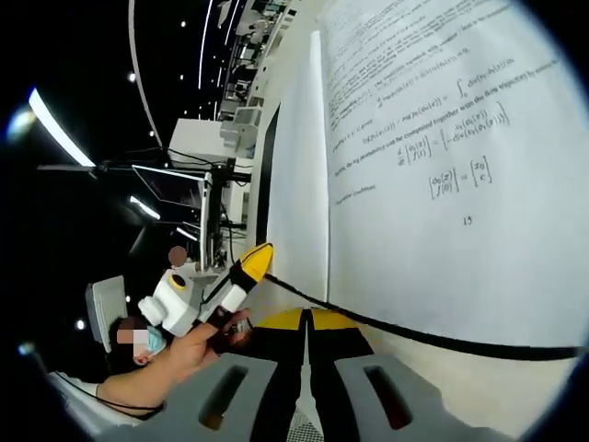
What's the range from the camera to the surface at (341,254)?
9.7 cm.
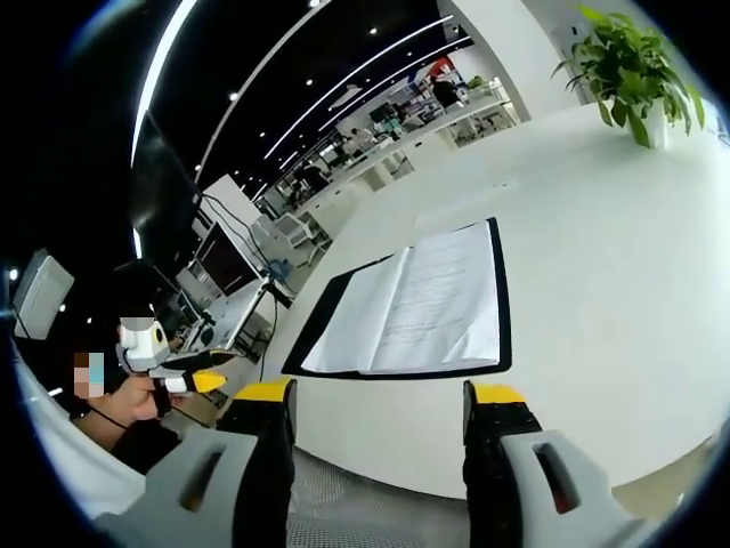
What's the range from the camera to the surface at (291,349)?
55.6 cm.
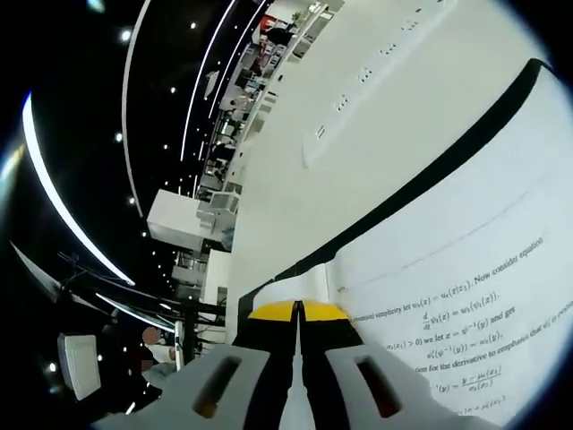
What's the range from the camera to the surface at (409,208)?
7.3 cm.
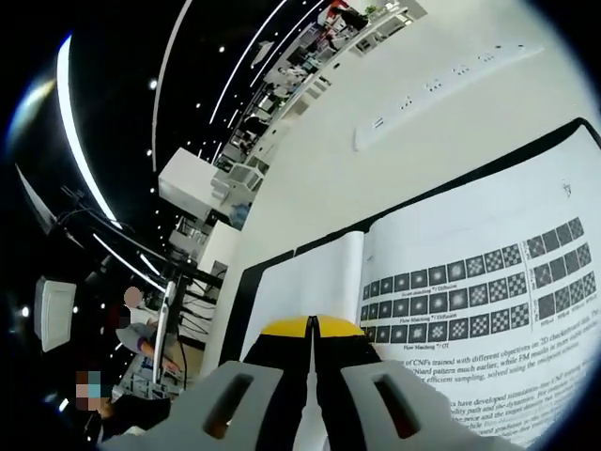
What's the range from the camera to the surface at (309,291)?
15.5 cm.
